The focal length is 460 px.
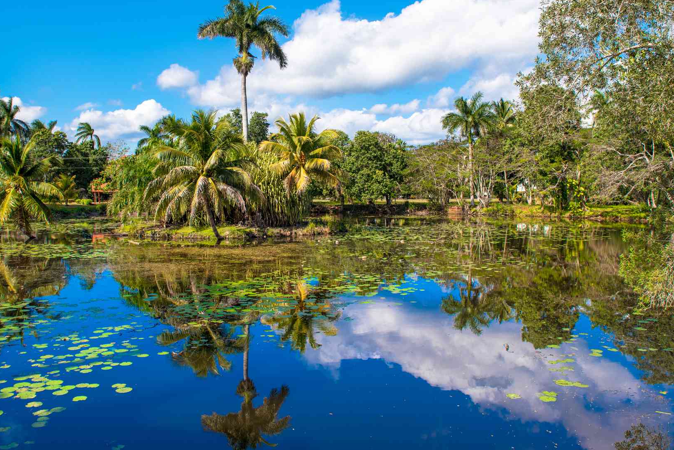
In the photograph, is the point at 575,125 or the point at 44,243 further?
the point at 44,243

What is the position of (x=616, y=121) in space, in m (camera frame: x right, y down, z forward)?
(6.89, -2.56, 11.56)

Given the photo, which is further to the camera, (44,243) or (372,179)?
(372,179)

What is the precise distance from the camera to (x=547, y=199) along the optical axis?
44.8 m

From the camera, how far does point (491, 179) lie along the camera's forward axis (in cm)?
4444

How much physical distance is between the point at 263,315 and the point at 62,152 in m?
52.1

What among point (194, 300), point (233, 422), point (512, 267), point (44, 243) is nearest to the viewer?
point (233, 422)

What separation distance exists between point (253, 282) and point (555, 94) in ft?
27.7

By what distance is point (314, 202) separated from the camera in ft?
188

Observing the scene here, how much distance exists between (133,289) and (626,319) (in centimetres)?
1093

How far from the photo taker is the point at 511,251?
19.1m

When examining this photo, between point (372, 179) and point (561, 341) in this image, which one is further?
point (372, 179)

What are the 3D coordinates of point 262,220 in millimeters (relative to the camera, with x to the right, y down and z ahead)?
(-3908, -245, 24068)

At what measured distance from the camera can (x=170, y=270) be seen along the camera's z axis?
1383 centimetres

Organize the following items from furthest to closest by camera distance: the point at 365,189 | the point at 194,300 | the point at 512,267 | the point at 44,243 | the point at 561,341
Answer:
the point at 365,189, the point at 44,243, the point at 512,267, the point at 194,300, the point at 561,341

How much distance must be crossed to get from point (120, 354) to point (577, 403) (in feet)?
20.7

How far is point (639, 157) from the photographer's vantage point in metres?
13.3

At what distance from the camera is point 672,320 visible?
904 centimetres

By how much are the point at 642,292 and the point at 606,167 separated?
11500mm

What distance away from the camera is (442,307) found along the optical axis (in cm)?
1021

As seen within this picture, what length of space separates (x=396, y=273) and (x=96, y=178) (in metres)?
48.2

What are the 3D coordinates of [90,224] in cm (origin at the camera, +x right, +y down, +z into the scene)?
(-1651, -6, 3072)

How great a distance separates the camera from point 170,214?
2386 centimetres
